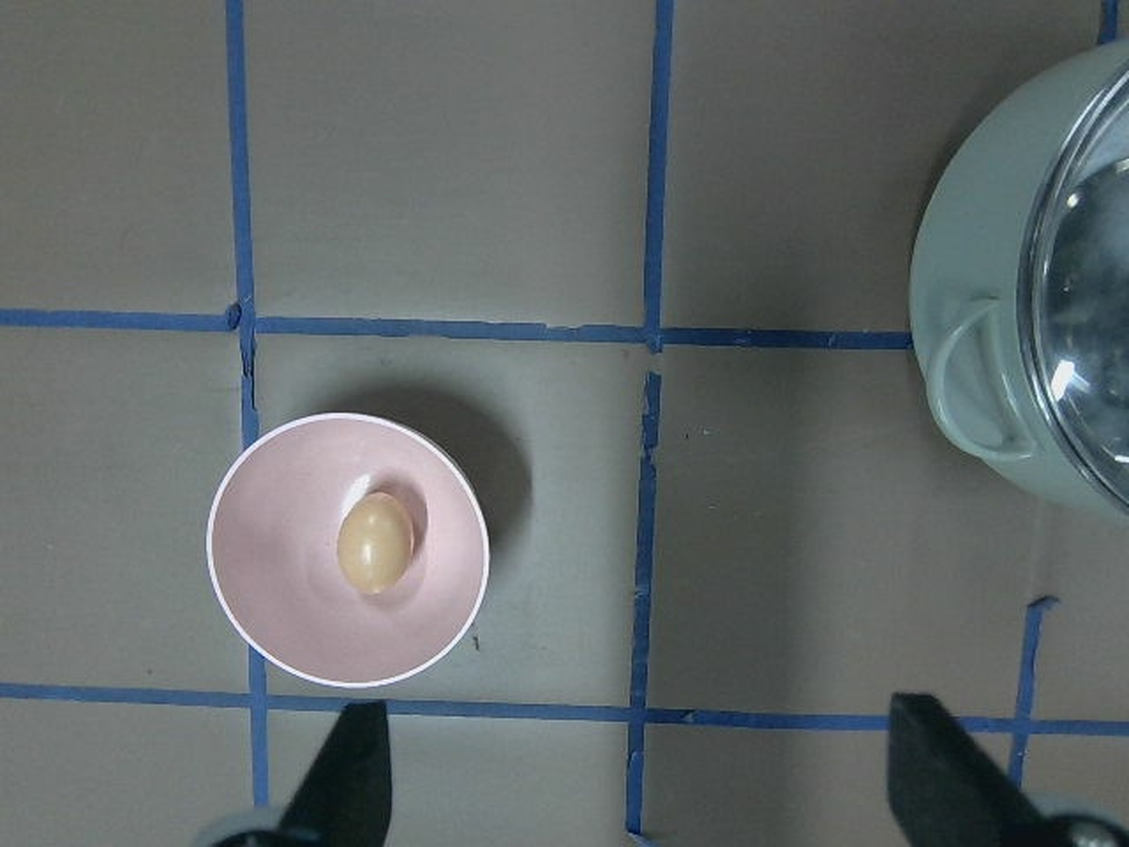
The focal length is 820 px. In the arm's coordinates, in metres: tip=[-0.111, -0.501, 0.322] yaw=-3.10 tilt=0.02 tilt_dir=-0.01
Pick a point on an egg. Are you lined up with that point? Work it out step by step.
Egg: pixel (374, 539)
Where the gripper would land: (603, 460)
Gap right in the image ≈ -0.129 m
Gap up in the image ≈ -0.037 m
Image right, in the arm's axes = (cos(yaw), sin(yaw)) = (cos(-3.10), sin(-3.10)) = (-0.999, -0.042)
Image up, in the arm's axes = (-sin(yaw), cos(yaw)) = (0.042, -0.999)
Move = gap right * image right + gap up * image up = -0.129 * (-0.999, -0.042) + (-0.037) * (0.042, -0.999) = (0.127, 0.042) m
Goal = tip + move = (-0.111, -0.501) + (0.127, 0.042) = (0.016, -0.459) m
Length of the move = sqrt(0.127^2 + 0.042^2) = 0.134 m
Lined up (within 0.02 m)? 0.134 >= 0.02, so no
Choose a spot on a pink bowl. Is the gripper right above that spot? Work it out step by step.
Pink bowl: pixel (288, 493)
Where the gripper would land: (603, 460)
Gap right in the image ≈ -0.183 m
Gap up in the image ≈ -0.013 m
Image right, in the arm's axes = (cos(yaw), sin(yaw)) = (cos(-3.10), sin(-3.10)) = (-0.999, -0.042)
Image up, in the arm's axes = (-sin(yaw), cos(yaw)) = (0.042, -0.999)
Move = gap right * image right + gap up * image up = -0.183 * (-0.999, -0.042) + (-0.013) * (0.042, -0.999) = (0.182, 0.021) m
Goal = tip + move = (-0.111, -0.501) + (0.182, 0.021) = (0.071, -0.480) m
Length of the move = sqrt(0.182^2 + 0.021^2) = 0.183 m
Lined up (within 0.02 m)? 0.183 >= 0.02, so no
